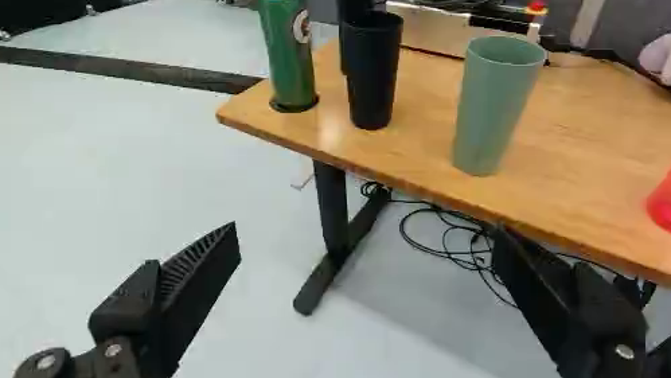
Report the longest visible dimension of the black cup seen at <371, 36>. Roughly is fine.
close to 0.18 metres
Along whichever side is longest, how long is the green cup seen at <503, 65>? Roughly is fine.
0.17 metres.
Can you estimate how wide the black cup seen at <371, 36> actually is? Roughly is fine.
I'd estimate 0.08 metres.
